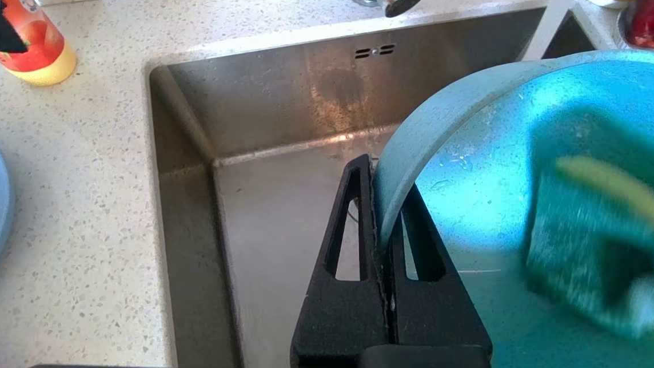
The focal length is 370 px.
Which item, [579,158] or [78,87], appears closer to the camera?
[579,158]

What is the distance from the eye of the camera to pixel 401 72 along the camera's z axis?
0.491 metres

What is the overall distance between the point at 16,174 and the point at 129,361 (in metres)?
0.180

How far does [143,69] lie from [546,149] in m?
0.355

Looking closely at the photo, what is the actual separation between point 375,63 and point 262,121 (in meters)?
0.167

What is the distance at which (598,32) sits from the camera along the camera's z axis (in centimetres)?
42.5

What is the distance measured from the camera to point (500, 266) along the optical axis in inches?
7.12

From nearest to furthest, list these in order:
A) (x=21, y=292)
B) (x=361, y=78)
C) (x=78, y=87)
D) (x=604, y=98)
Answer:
(x=604, y=98) → (x=21, y=292) → (x=78, y=87) → (x=361, y=78)

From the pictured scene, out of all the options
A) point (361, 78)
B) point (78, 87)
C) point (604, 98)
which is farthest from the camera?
point (361, 78)

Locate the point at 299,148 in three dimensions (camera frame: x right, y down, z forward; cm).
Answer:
(-4.2, -5.4, 57.8)

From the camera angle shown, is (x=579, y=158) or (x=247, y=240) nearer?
(x=579, y=158)

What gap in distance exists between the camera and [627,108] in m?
0.134

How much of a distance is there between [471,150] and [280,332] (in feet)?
1.322

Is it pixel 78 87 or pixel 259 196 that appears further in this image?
pixel 259 196

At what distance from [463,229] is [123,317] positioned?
248 millimetres

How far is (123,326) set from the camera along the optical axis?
27.4cm

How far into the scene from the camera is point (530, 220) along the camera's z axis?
0.580 feet

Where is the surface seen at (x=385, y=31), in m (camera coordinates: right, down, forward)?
(0.066, -0.171, 0.417)

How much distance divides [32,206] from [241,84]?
0.767 ft

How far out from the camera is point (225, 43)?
0.391 metres

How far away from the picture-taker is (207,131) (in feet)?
1.625

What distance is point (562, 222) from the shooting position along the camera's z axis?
16.7 centimetres

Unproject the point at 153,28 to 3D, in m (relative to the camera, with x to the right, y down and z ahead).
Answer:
(-0.179, -0.160, 0.389)
